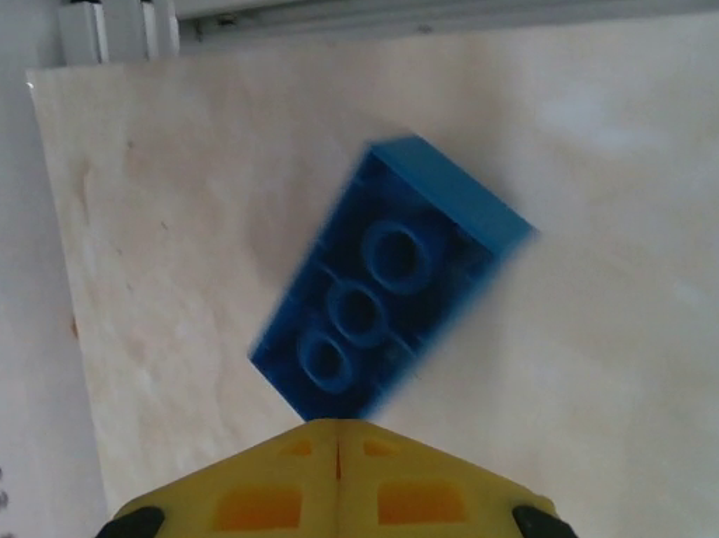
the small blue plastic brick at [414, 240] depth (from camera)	10.0 cm
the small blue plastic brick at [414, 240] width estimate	3.0 cm
